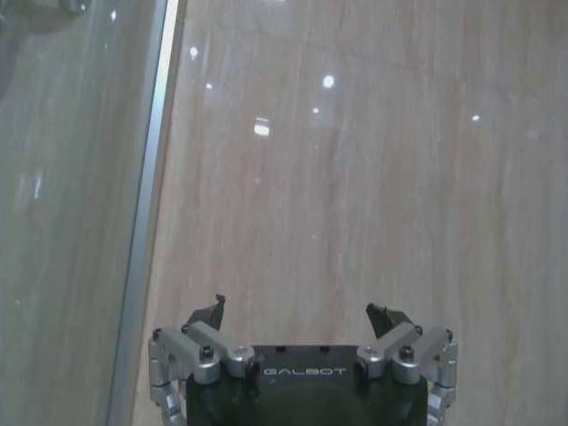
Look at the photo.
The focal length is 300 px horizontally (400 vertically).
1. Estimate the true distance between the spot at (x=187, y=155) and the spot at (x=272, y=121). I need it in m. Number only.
0.188
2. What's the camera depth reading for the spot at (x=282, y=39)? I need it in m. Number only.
0.685
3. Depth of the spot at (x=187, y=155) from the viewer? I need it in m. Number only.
0.622
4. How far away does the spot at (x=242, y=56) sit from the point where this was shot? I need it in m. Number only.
0.671
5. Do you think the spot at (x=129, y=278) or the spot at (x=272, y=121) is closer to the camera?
spot at (x=129, y=278)
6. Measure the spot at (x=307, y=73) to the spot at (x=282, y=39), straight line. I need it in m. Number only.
0.084
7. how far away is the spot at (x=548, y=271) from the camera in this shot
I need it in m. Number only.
0.671
